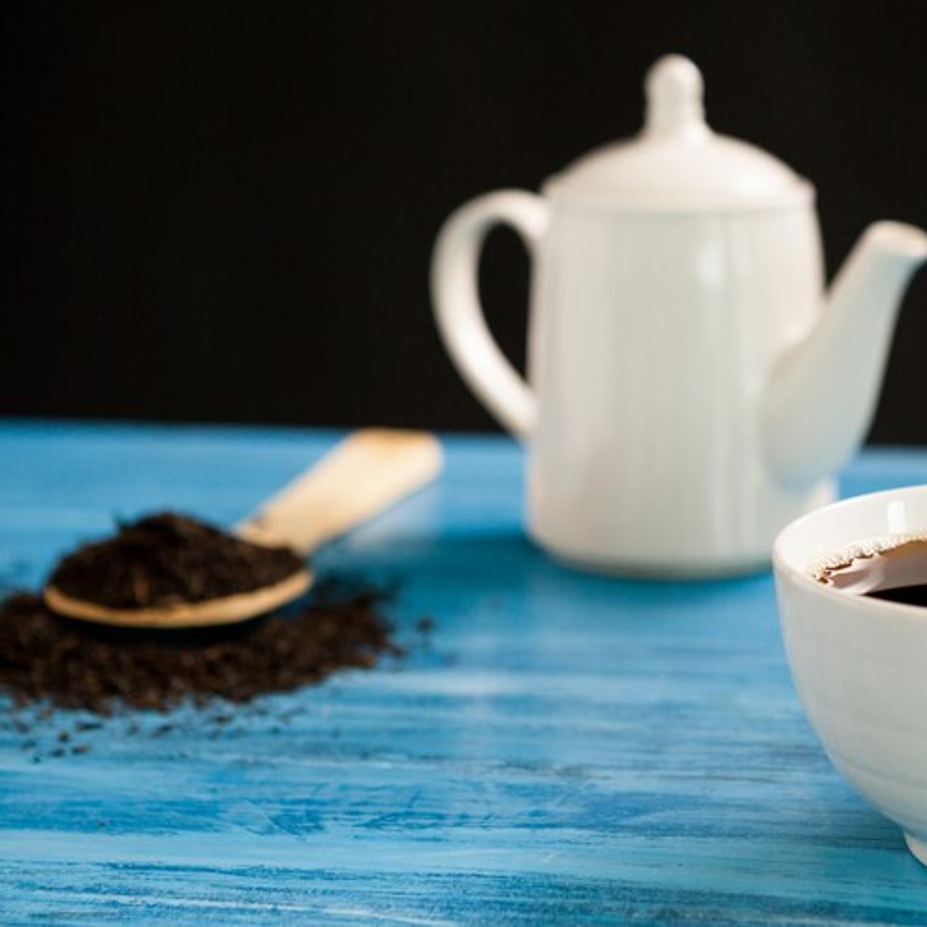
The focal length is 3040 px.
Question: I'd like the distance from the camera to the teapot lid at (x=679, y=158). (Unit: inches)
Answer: 32.4 inches

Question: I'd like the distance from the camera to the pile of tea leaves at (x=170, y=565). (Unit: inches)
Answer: 29.6 inches

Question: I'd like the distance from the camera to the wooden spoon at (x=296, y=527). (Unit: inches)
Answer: 33.7 inches

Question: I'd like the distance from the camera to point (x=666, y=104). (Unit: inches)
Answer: 32.6 inches

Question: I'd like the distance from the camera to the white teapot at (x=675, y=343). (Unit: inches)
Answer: 32.2 inches

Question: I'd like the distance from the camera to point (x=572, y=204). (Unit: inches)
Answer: 32.4 inches

